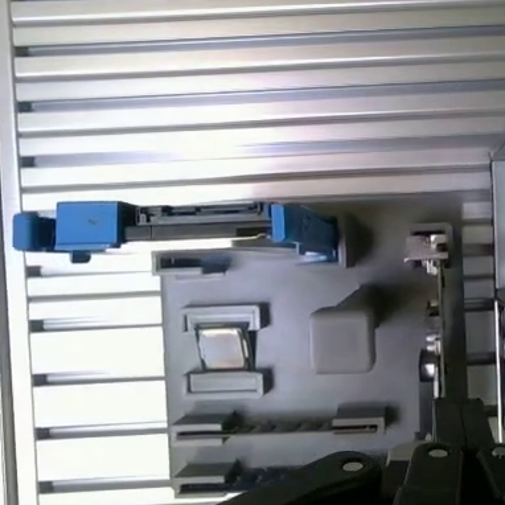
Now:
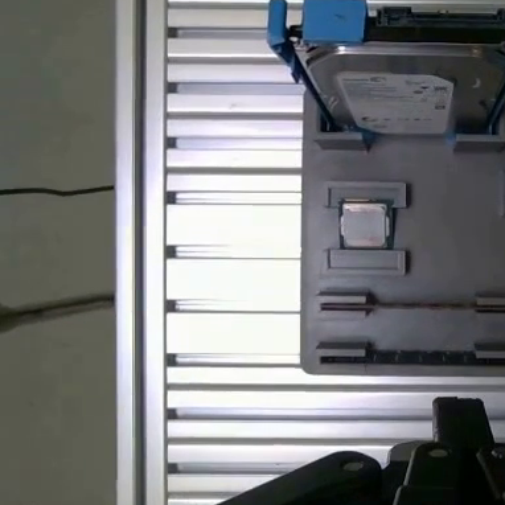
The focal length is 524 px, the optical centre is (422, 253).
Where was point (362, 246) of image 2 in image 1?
[223, 368]
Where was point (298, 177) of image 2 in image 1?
[158, 300]
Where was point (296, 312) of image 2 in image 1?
[165, 432]
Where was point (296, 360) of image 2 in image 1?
[167, 479]
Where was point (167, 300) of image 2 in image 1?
[36, 428]
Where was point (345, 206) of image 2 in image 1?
[201, 332]
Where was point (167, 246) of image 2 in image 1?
[33, 375]
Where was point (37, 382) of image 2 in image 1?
hidden
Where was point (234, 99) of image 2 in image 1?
hidden
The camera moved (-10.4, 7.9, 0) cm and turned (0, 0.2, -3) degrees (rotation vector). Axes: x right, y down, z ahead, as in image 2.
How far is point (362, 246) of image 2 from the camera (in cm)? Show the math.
In image 1: (223, 368)
Lens distortion: small
With the camera's turn undone = (223, 368) rotated by (0, -0.2, 3) degrees = (215, 358)
Parallax in x = 215 − 362 = -147 px
Pixels from centre = 215 − 422 = -207 px
Depth = (focal length × move right − pixels from centre × move ahead) / parallax = (524 × (-10.4) − (-207) × 0) / (-147) = (-5449.6 − 0) / (-147) = -5449.6 / (-147) = 37.1 cm
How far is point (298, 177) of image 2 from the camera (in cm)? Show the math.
In image 1: (158, 300)
Lens distortion: small
With the camera's turn undone = (158, 300) rotated by (0, -0.2, 3) degrees = (154, 286)
Parallax in x = 154 − 298 = -144 px
Pixels from centre = 154 − 422 = -268 px
Depth = (focal length × move right − pixels from centre × move ahead) / parallax = (524 × (-10.4) − (-268) × 0) / (-144) = (-5449.6 − 0) / (-144) = -5449.6 / (-144) = 37.8 cm
